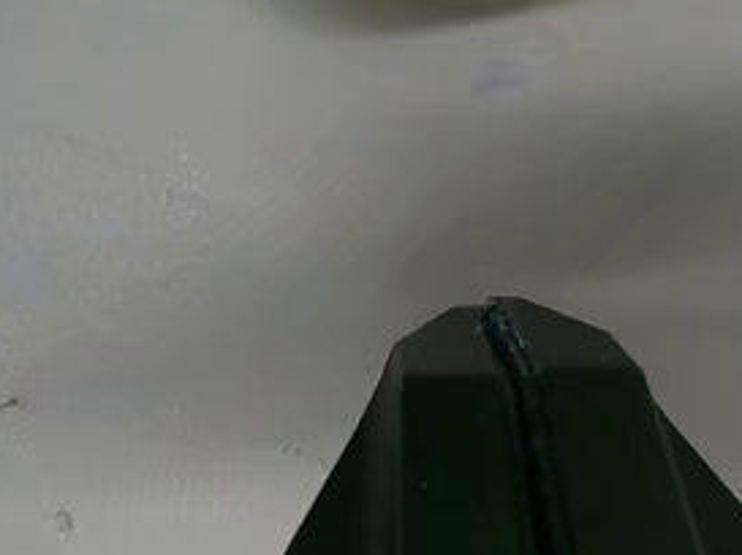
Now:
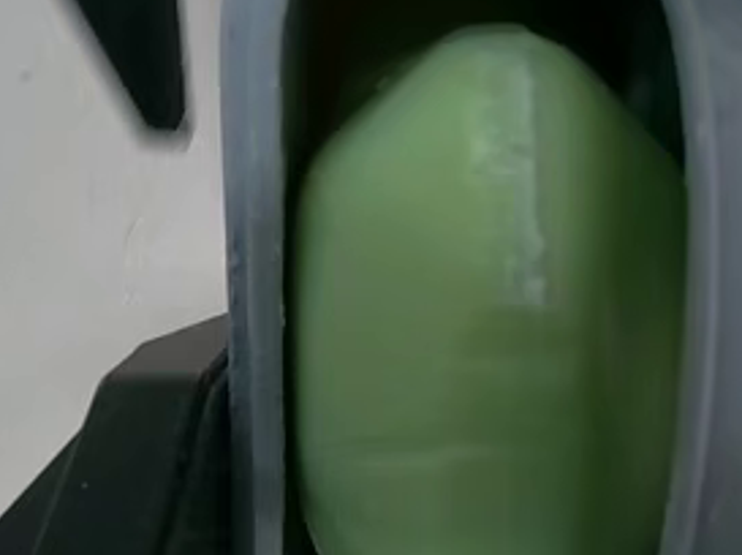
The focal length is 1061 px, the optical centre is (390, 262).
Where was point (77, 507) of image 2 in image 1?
on the gripper
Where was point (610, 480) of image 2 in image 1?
moved
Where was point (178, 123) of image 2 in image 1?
moved
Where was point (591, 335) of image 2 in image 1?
moved
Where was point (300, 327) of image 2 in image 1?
moved
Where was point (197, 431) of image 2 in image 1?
on the gripper
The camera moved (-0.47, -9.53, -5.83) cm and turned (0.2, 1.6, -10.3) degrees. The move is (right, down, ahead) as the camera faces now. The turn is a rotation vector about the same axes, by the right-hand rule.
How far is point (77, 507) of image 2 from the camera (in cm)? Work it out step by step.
Match in image 1: it moves with the camera, so can't triangulate
Estimated depth ~ 6.2 cm
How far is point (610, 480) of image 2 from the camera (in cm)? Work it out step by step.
Match in image 1: it moved, so can't triangulate
Estimated depth ~ 6.1 cm
